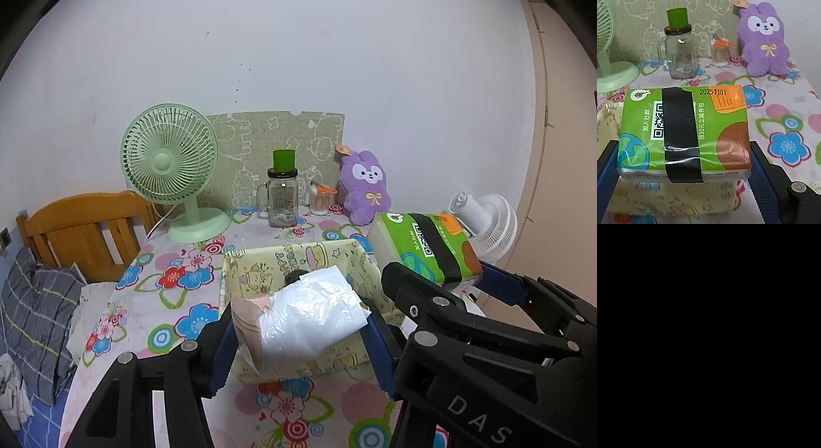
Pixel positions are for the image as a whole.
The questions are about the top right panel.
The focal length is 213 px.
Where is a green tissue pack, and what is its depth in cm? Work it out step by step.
Position in the image: (683, 129)
Opposite edges: (619, 136), (747, 132)
Size in the image = sqrt((747 - 619)^2 + (136 - 132)^2) = 128 px
Actual size: about 6.8 cm
Depth = focal length * actual size / size in the image = 213 * 6.8 / 128 = 11.3 cm
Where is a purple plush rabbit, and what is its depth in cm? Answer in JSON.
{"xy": [766, 45], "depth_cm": 51.4}
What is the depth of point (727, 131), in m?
0.11
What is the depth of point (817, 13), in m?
0.56
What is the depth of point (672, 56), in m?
0.55
